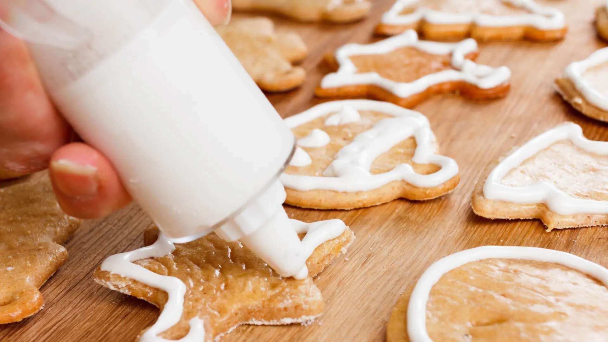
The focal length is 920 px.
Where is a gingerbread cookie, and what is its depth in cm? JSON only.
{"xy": [219, 283], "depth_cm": 25.4}
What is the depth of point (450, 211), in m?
0.28
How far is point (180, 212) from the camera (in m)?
0.22
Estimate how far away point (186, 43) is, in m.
0.21
